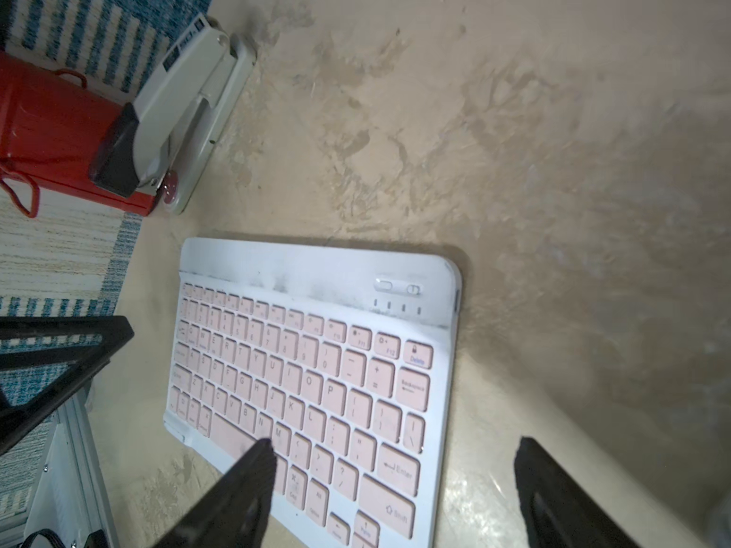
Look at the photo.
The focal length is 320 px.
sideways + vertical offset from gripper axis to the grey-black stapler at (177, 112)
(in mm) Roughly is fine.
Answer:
164 millimeters left, 87 millimeters up
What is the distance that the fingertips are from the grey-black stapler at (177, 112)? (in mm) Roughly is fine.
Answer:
273 millimeters
